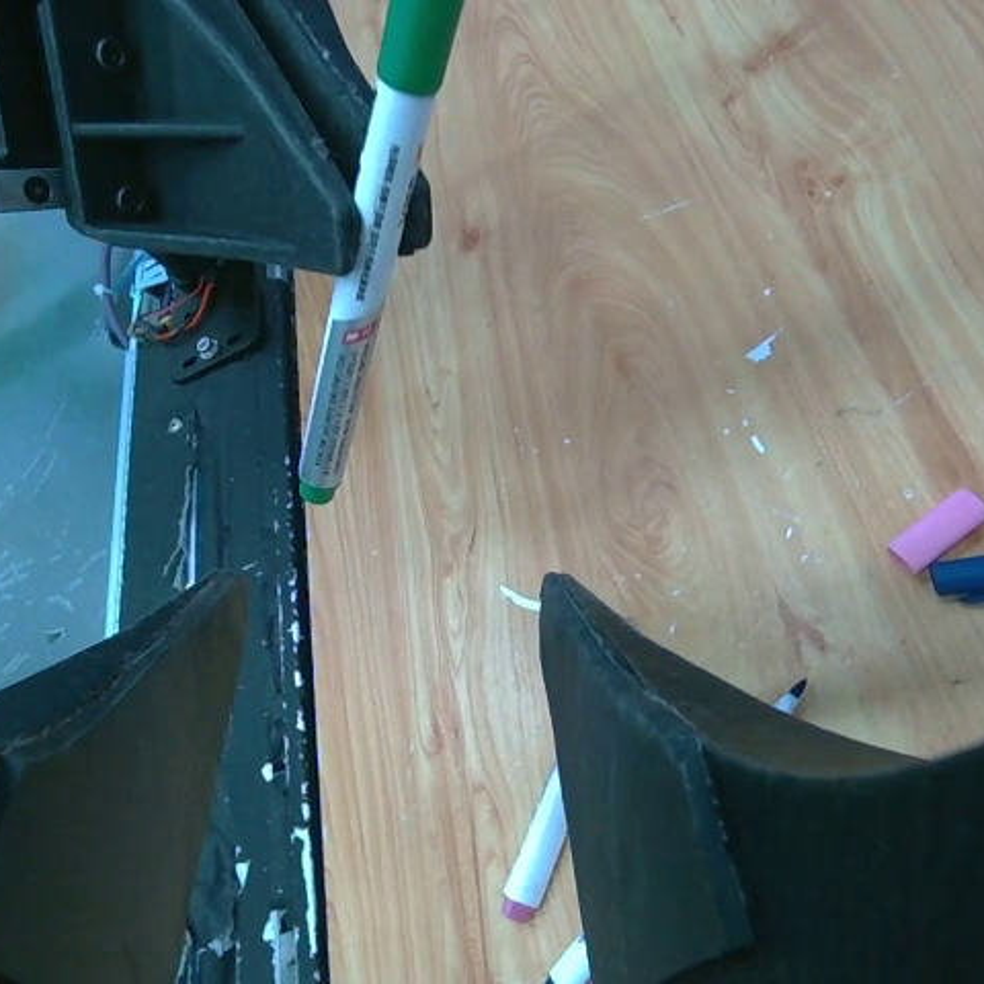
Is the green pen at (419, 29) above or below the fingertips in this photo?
Above.
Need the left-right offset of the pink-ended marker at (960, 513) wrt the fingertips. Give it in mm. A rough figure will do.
Right: 178 mm.
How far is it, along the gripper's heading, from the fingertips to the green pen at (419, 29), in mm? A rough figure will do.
47 mm.
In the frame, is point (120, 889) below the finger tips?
Yes.
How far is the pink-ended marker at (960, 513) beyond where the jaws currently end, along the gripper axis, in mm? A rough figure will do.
76 mm.
